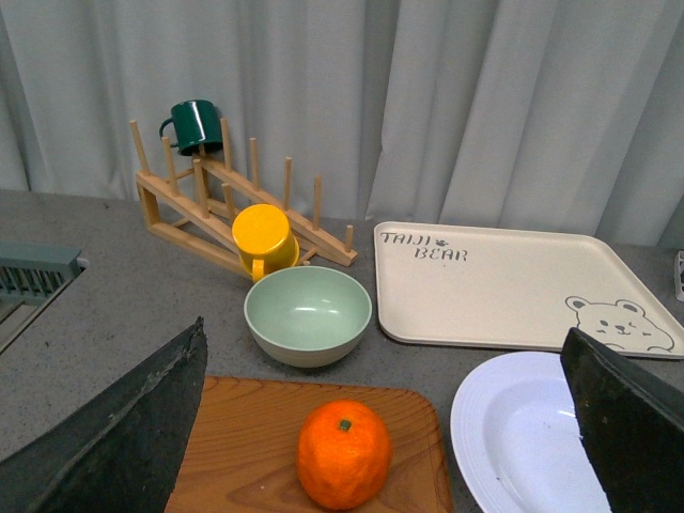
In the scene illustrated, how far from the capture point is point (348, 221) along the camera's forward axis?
746 millimetres

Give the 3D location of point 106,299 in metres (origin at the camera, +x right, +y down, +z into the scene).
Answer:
(-0.297, 0.047, 0.535)

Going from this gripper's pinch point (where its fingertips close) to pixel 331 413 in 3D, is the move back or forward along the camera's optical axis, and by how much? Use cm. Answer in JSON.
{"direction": "forward", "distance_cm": 22.1}

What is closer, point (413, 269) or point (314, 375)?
point (314, 375)

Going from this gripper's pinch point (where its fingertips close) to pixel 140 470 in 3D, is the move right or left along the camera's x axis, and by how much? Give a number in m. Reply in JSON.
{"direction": "left", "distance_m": 0.045}

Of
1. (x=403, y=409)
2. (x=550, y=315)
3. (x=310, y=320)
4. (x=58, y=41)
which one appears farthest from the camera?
(x=58, y=41)

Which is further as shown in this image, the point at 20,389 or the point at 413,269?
the point at 413,269

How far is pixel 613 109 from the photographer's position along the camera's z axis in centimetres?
61.5

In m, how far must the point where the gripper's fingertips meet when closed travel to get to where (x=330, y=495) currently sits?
0.248

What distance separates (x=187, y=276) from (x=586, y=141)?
0.622 m

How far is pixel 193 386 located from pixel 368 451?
242mm

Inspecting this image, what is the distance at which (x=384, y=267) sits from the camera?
0.633m

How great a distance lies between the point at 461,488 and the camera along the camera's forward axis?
14.37 inches

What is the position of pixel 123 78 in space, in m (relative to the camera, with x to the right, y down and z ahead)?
(-0.333, -0.281, 0.645)

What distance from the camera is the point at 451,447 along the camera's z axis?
393mm

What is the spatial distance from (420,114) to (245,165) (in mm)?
293

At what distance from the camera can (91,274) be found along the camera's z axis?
0.579m

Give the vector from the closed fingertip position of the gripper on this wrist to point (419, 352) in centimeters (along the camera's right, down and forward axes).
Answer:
(7.9, 8.4, 39.0)

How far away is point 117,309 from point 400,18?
52.0 cm

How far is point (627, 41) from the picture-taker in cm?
56.9

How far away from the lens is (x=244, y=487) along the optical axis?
0.339 m

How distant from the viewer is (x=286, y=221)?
500 mm

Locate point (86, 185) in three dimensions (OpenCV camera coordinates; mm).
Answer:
(-454, -138, 752)

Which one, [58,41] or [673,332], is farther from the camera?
[58,41]

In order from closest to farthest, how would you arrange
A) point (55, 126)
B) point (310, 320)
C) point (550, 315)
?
point (310, 320), point (550, 315), point (55, 126)

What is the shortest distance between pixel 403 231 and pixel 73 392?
20.34 inches

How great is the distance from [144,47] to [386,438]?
0.630 metres
